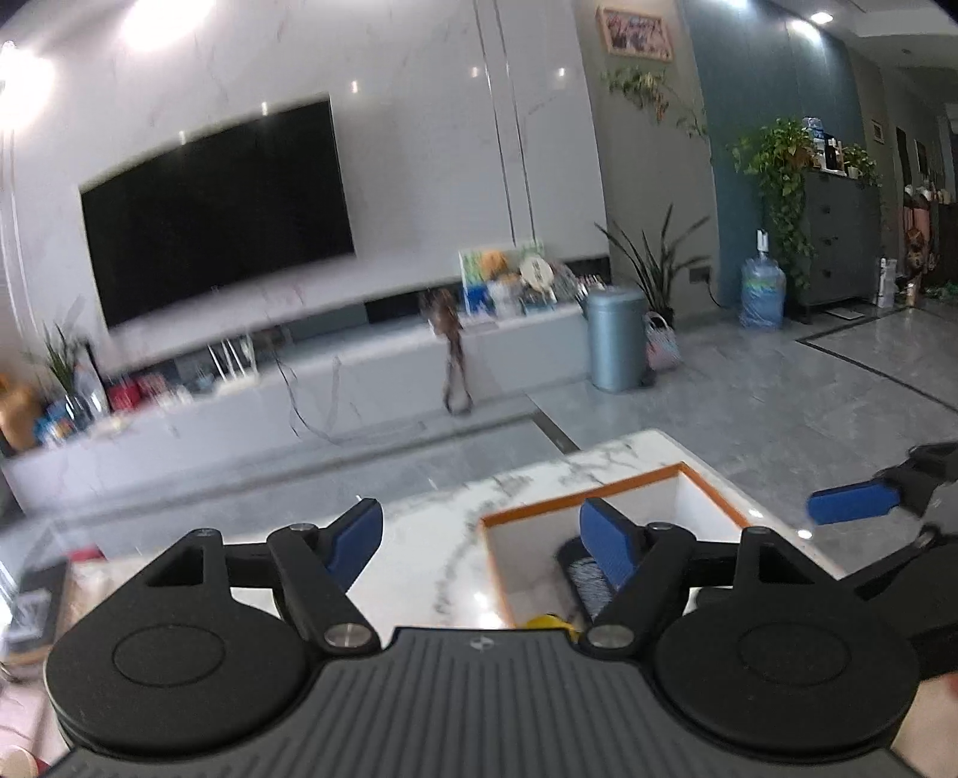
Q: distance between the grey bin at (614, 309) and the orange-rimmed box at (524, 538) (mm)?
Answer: approximately 1384 mm
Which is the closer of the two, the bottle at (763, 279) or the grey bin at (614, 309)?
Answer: the grey bin
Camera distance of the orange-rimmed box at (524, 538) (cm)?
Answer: approximately 40.2 cm
